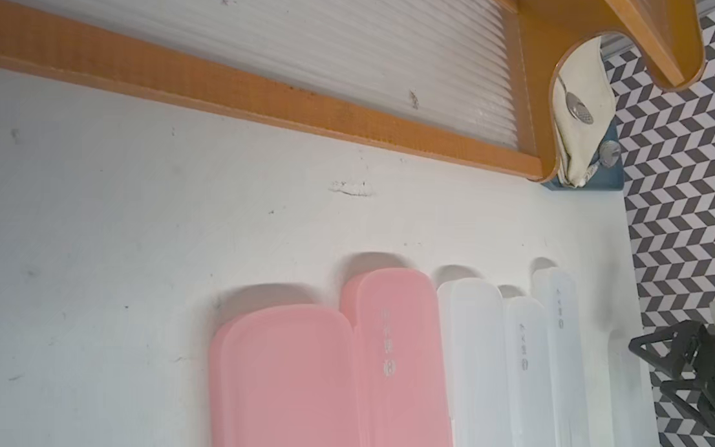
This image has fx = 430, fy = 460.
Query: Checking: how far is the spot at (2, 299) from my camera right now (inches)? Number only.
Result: 6.7
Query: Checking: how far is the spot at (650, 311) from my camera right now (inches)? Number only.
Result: 28.5
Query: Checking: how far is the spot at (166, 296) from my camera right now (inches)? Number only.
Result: 8.1
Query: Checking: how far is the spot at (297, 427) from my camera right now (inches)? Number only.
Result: 9.0
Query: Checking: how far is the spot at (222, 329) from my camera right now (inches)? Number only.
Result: 8.4
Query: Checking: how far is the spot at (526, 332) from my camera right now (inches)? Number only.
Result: 15.4
